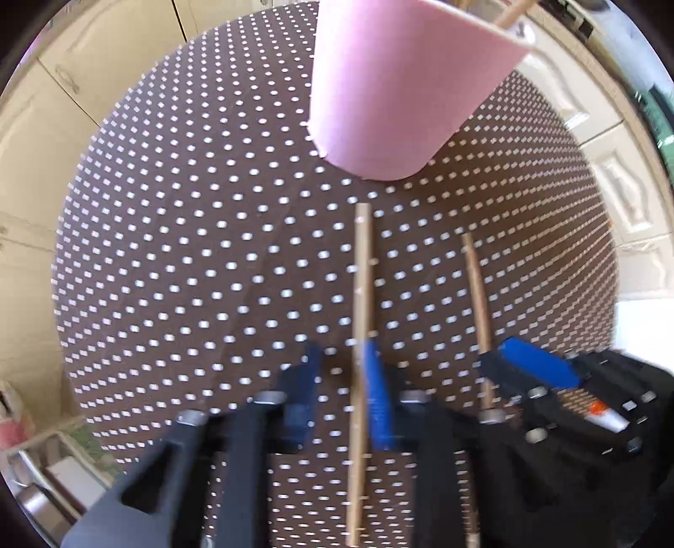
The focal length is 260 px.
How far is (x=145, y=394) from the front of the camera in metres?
0.11

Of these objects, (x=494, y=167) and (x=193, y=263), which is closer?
(x=193, y=263)

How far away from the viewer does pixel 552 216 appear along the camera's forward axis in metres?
0.16

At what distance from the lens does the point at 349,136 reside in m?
0.10

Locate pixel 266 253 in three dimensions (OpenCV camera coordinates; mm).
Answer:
(-37, -14, 127)

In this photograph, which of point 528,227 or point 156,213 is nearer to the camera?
point 156,213

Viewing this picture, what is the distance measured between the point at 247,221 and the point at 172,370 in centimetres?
9.3

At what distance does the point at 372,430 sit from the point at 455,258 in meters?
0.11

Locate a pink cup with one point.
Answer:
(392, 93)

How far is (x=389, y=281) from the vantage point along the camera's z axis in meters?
0.14

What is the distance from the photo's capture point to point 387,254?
0.449 feet

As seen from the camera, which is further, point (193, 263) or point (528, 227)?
point (528, 227)

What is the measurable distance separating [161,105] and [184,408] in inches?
7.90

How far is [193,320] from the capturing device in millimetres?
120

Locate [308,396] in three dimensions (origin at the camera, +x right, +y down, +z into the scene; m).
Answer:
(-0.010, 0.038, 0.079)

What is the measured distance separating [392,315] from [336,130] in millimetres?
97

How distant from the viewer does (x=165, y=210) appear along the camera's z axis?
0.12 metres

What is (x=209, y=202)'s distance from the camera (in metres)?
0.12
